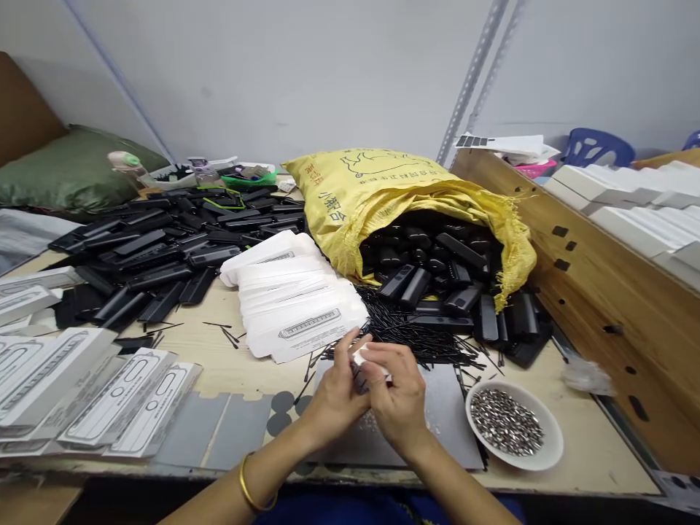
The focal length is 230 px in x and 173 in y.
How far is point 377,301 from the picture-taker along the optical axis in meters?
0.487

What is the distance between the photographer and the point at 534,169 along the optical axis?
2.411 feet

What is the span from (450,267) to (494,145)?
0.627 m

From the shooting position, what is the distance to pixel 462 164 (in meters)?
0.888

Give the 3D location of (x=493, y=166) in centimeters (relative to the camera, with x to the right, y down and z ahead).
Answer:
(42.5, -37.6, 67.9)

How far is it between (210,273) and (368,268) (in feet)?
1.252

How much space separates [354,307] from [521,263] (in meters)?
0.350

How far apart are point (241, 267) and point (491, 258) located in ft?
1.833

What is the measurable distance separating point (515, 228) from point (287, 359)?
1.765ft

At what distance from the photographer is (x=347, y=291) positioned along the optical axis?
0.489 metres

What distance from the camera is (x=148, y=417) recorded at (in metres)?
0.320

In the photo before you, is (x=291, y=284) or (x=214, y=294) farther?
(x=214, y=294)

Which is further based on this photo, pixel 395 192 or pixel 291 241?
pixel 291 241

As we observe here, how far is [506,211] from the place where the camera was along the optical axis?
0.447 meters

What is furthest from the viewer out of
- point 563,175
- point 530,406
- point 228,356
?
point 563,175

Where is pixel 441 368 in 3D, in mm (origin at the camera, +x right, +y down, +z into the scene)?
(150, 234, 384)

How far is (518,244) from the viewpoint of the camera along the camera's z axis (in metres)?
0.451

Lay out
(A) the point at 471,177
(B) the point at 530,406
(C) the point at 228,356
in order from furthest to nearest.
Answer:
(A) the point at 471,177
(C) the point at 228,356
(B) the point at 530,406

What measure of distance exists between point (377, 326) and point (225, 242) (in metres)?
0.503

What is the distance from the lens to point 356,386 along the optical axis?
273 millimetres

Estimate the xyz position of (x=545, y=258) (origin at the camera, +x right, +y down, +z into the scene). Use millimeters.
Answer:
(417, -11, 494)

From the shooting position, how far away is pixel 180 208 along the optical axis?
2.491 feet

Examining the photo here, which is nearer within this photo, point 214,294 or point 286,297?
point 286,297
